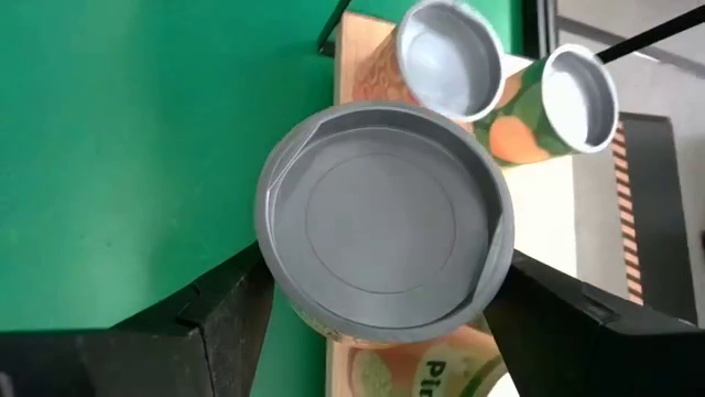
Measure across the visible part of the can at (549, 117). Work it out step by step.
Actual span ≈ 5.7 cm
Opposite edges: (522, 70), (571, 154)
Span in pixels = √((571 − 522)² + (154 − 70)²) = 97 px
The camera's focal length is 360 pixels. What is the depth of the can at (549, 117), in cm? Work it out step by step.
Distance from the camera = focal length × actual span / span in pixels = 360 × 5.7 / 97 = 21.2 cm
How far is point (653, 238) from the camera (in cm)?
168.5
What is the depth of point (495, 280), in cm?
8.2
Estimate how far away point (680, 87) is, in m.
1.90
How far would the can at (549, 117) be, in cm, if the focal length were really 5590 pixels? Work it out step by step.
Distance from the camera = focal length × actual span / span in pixels = 5590 × 5.7 / 97 = 328.5 cm
